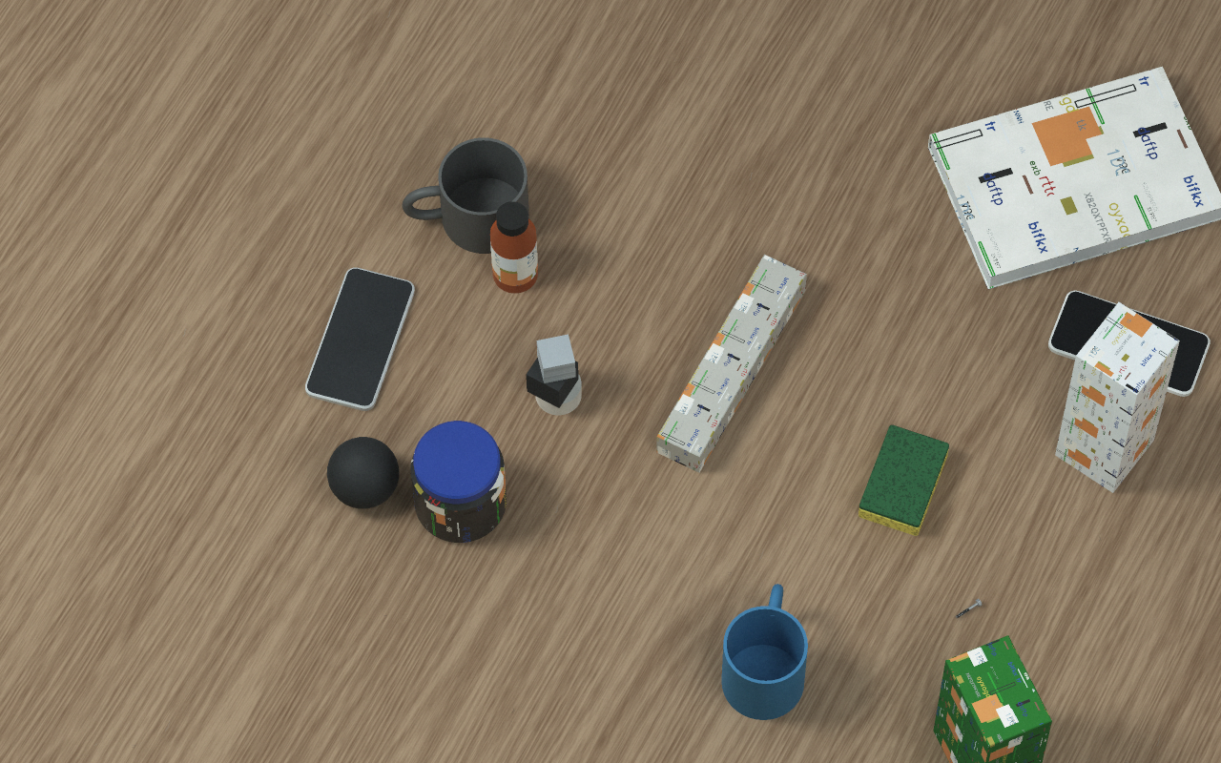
depth of the phone at (360, 339)
=> Estimated at 3.86 m.
How far away does the point at (1096, 455) sit from the point where this was shot?
=> Depth: 3.75 m.
What's the range from the camera to the jar at (458, 482)?
=> About 3.69 m from the camera.
